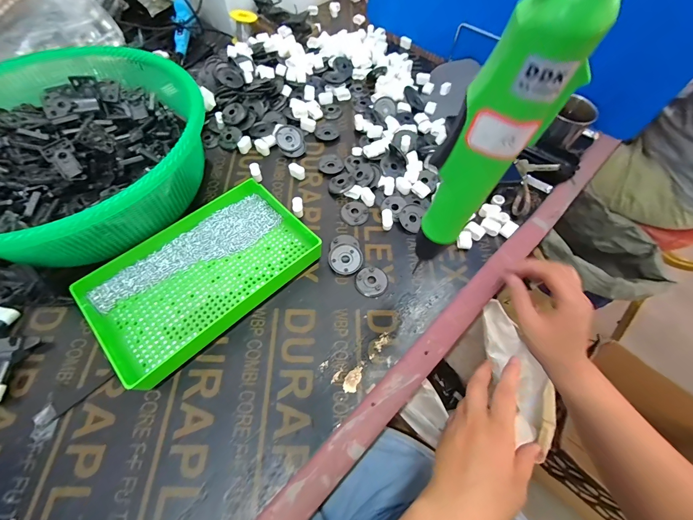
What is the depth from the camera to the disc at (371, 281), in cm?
38.5
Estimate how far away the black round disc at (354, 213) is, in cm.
43.7
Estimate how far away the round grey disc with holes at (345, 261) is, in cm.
39.7
